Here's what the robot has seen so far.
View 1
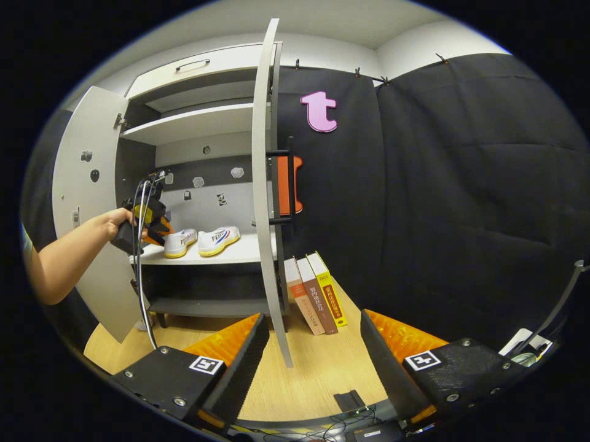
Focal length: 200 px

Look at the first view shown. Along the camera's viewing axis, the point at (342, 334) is 58.2 centimetres out.
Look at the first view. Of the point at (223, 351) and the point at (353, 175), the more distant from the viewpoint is the point at (353, 175).
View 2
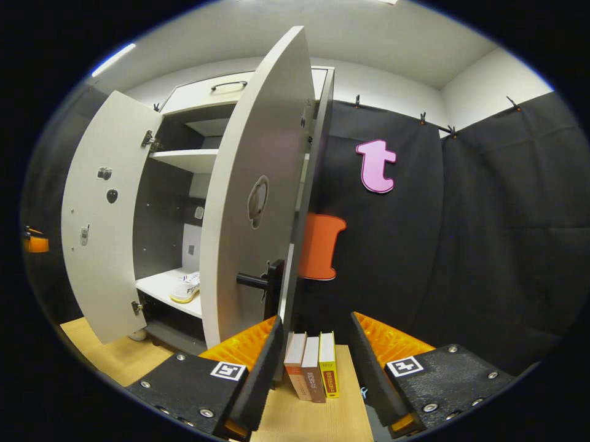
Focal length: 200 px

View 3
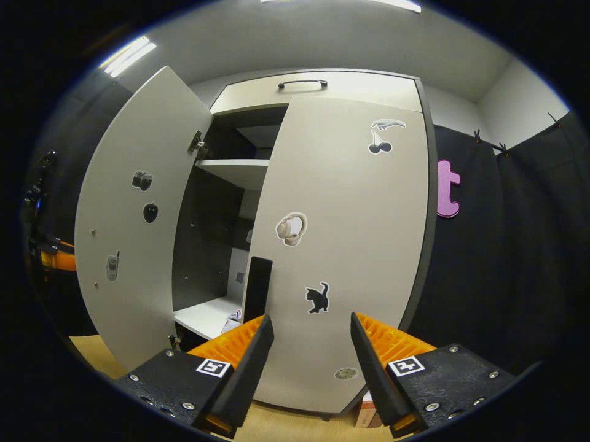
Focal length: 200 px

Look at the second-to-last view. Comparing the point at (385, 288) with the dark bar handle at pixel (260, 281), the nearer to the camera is the dark bar handle at pixel (260, 281).
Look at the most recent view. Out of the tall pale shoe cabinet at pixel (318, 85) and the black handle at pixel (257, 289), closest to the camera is the black handle.
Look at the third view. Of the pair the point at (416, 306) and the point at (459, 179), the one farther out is the point at (459, 179).
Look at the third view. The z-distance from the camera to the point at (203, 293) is 53.1 centimetres.
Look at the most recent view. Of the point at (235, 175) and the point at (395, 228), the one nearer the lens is the point at (395, 228).
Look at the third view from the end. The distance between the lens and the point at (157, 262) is 47.0 centimetres.
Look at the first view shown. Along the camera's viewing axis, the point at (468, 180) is 47.7 centimetres out.
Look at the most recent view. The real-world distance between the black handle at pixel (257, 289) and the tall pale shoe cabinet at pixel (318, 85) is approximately 46.3 centimetres.
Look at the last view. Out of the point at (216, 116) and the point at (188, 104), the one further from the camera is the point at (216, 116).
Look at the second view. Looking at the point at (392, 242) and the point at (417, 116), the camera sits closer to the point at (392, 242).
